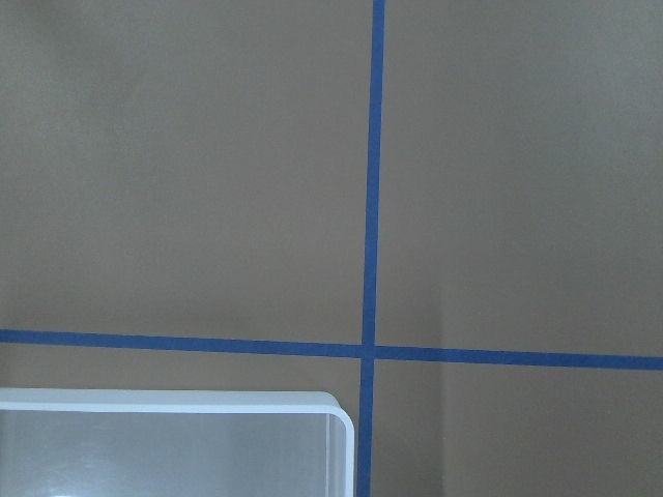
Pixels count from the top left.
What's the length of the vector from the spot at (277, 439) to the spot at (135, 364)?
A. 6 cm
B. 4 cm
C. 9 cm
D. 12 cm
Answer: D
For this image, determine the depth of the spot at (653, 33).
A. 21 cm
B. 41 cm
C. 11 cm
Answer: B
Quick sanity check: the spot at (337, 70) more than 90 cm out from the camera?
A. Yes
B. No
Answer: B
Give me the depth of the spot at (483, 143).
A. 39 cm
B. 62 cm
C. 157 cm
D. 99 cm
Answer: A
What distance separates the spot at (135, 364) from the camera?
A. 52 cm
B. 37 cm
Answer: B
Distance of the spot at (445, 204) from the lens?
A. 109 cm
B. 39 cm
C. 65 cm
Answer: B
